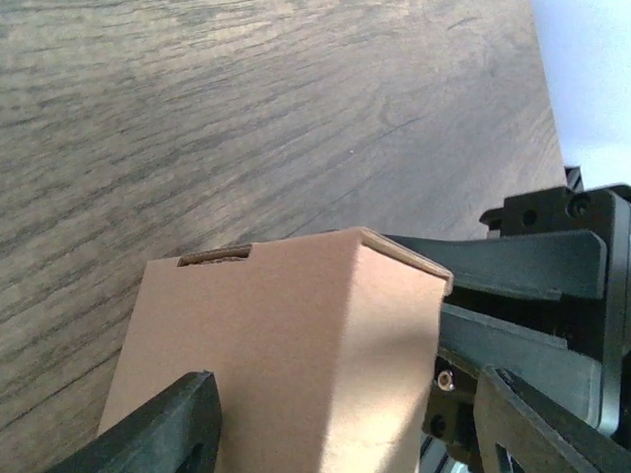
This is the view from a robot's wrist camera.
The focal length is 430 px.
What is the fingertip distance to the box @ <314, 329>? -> About 0.021 meters straight-line.
